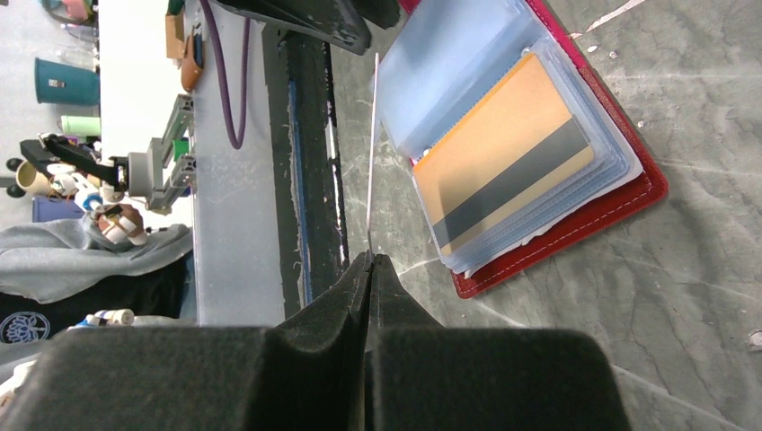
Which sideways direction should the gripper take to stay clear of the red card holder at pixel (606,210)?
Left
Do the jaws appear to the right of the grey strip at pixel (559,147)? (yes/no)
No
